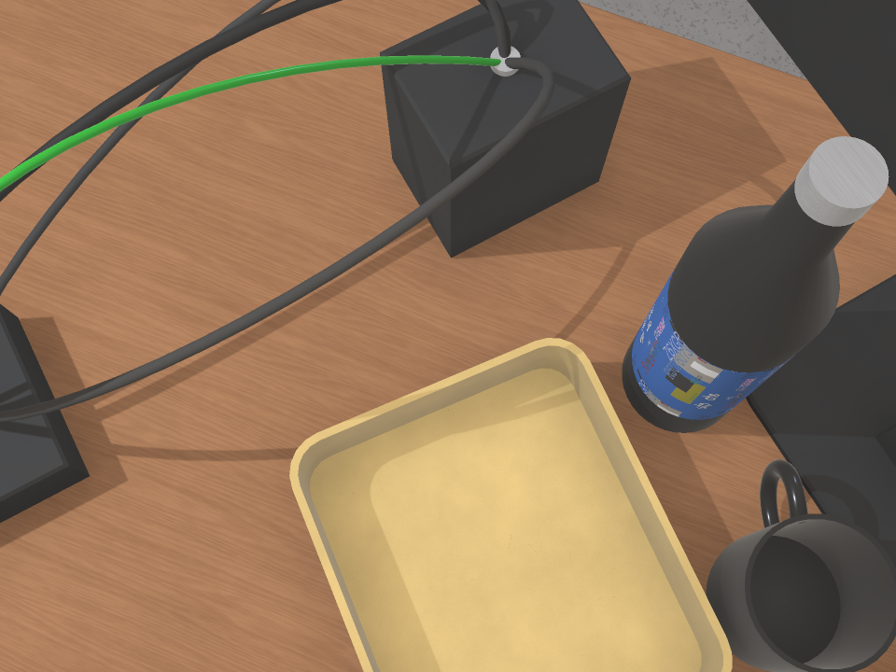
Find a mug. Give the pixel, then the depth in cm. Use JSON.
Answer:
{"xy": [804, 588], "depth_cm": 63.3}

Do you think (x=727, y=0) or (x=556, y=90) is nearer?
(x=556, y=90)

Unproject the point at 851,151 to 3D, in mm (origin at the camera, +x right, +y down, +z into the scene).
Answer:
(154, -70, 391)

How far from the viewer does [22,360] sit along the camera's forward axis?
2.106 feet

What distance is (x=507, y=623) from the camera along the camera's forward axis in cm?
62.8

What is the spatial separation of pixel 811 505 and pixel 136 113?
0.468m

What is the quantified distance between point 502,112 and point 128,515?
34.2cm

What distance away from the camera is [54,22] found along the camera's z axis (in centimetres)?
75.7

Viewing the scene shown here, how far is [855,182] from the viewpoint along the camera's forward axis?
1.272 feet

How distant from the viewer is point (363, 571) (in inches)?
25.09

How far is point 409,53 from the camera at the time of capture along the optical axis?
0.590 m

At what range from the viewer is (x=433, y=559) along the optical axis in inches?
25.17

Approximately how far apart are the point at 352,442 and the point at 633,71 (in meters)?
0.337

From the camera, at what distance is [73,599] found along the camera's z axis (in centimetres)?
63.6

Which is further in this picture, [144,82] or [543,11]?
[543,11]

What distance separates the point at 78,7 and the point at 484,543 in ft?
1.609

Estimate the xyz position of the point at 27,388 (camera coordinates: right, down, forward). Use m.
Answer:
(-0.258, 0.032, 0.632)

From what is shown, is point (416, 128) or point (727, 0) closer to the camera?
point (416, 128)
